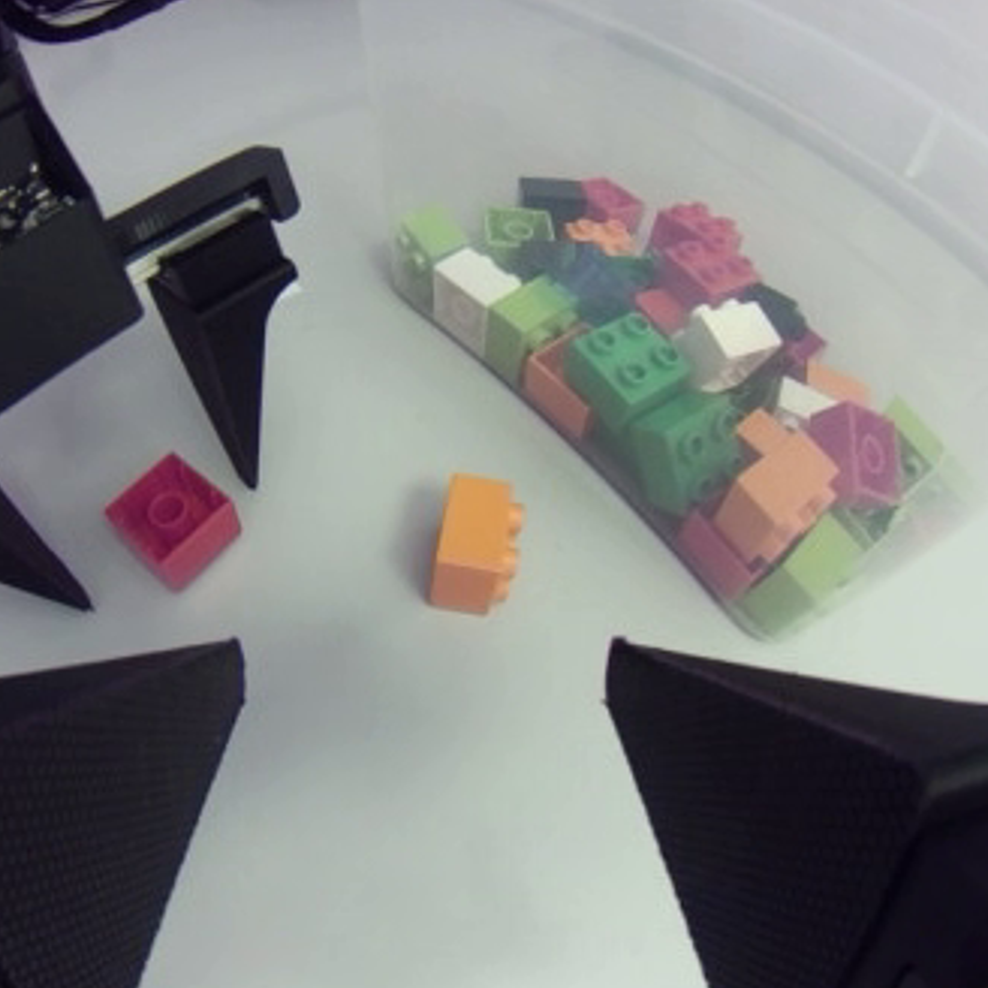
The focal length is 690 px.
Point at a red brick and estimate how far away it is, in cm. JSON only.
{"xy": [176, 516], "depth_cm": 21.4}
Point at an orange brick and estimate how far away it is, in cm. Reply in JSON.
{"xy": [468, 540], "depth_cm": 19.7}
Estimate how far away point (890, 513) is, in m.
0.140
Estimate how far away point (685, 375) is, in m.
0.180
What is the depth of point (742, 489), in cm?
18.5
